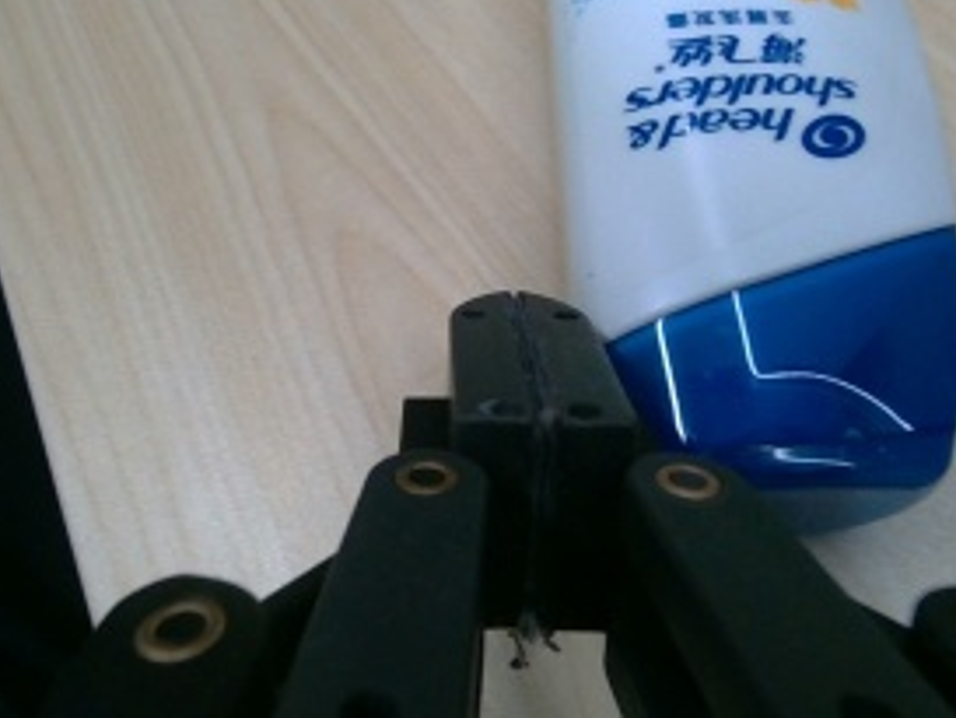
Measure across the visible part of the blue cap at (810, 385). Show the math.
Physical size ≈ 2.7 cm
Edges: (779, 279), (841, 487)
Size in pixels = √((841 − 779)² + (487 − 279)²) = 217 px
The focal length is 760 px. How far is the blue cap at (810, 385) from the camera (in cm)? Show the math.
Distance = focal length × physical size ÷ size in pixels = 760 × 2.7 ÷ 217 = 9.5 cm
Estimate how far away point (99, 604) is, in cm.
12.7
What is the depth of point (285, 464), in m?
0.133
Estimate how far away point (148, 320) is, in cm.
15.2
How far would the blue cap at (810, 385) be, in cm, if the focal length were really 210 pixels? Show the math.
Distance = focal length × physical size ÷ size in pixels = 210 × 2.7 ÷ 217 = 2.6 cm
